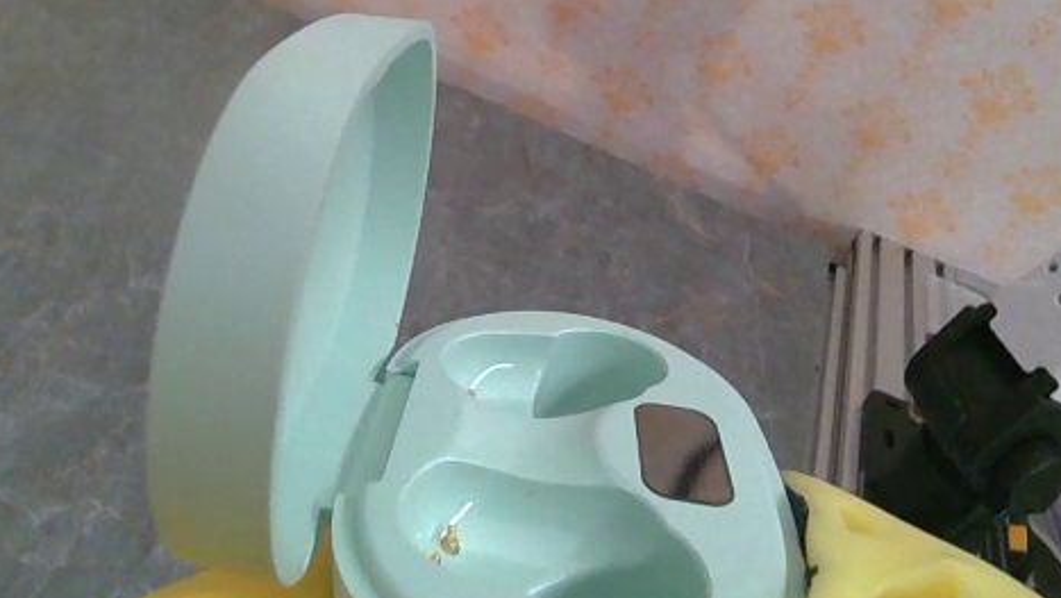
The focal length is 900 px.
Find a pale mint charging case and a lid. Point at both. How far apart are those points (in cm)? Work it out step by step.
Pale mint charging case: pixel (546, 492), depth ≈ 7.8 cm
Lid: pixel (303, 212), depth ≈ 6.0 cm
Difference in the image plane ≈ 2.9 cm
Depth difference = 7.8 - 6.0 = 1.8 cm
Total distance = √(difference in the image plane² + depth difference²) = √(2.9² + 1.8²) = 3.4 cm
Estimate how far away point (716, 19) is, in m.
0.749
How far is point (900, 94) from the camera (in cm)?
73.0
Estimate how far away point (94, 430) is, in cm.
43.7
